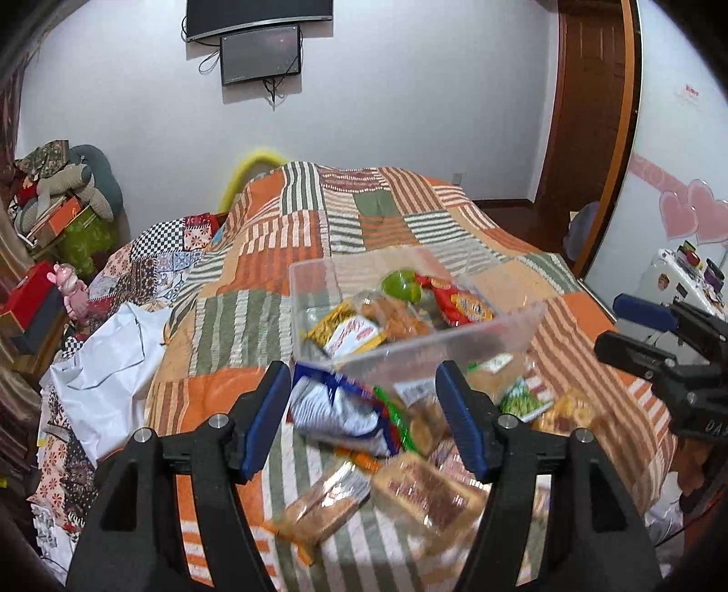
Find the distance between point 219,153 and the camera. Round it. 122 cm.
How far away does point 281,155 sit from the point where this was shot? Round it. 136 cm.
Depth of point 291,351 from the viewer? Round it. 31 cm.
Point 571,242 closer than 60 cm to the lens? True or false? False.
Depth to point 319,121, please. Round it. 129 cm.
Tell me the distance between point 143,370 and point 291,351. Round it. 40 cm.
